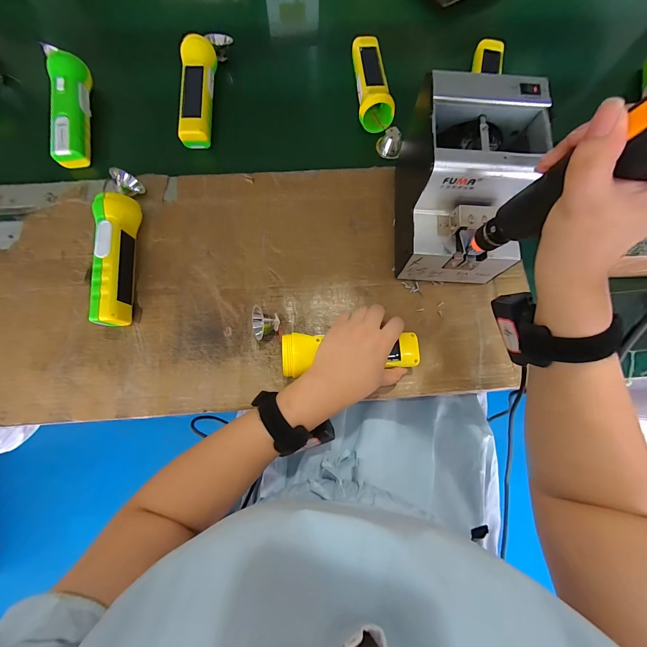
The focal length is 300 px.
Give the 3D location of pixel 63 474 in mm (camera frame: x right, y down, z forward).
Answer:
(-995, 580, 1132)

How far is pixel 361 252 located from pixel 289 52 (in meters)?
0.70

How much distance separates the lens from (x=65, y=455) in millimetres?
1118

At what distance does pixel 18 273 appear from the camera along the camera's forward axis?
1.300ft

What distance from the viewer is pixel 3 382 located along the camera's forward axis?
370mm

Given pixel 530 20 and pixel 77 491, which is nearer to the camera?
pixel 530 20

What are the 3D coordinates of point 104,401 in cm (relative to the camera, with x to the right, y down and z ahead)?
(-26.4, 9.5, 35.6)

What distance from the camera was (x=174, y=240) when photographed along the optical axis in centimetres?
41.4

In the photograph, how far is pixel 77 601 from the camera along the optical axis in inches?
7.11

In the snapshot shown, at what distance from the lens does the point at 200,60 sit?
445 millimetres

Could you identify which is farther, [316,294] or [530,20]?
[530,20]

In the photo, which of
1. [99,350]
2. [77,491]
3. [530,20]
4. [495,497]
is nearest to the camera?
[99,350]

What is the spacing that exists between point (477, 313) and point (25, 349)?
1.939 feet

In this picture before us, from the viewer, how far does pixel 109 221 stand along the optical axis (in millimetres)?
365

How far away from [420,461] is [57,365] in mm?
490

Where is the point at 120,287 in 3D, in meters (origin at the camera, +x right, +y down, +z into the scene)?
(-0.251, -0.044, 0.365)

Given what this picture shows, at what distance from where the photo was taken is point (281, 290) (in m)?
0.40

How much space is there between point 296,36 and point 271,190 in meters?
0.60

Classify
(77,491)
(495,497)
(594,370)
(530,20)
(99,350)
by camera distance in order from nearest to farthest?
(594,370) < (99,350) < (495,497) < (530,20) < (77,491)

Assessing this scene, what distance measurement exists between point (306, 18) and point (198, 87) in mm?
481

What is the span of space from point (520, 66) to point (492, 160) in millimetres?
650

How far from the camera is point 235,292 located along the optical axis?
1.304 ft

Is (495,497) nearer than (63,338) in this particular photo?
No
